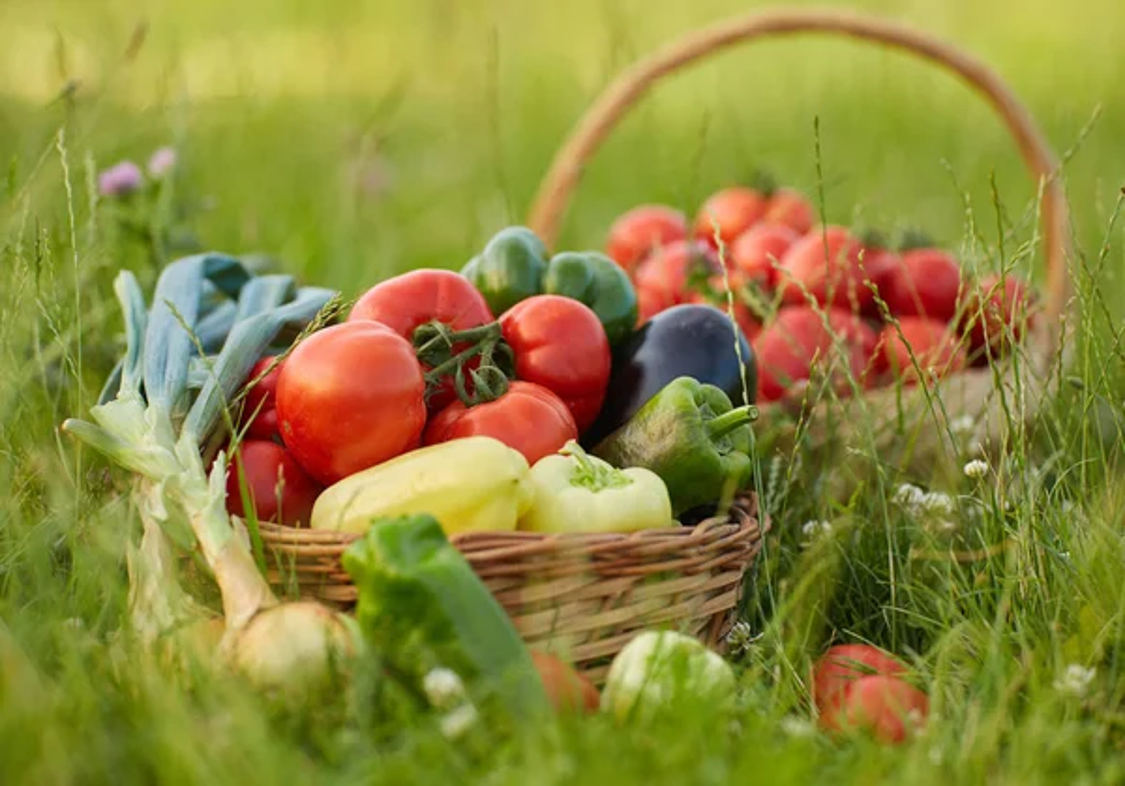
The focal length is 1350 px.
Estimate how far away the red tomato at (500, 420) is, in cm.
218.4
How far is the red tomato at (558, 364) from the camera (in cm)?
237.5
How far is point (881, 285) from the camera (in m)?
3.408
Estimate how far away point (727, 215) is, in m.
3.938
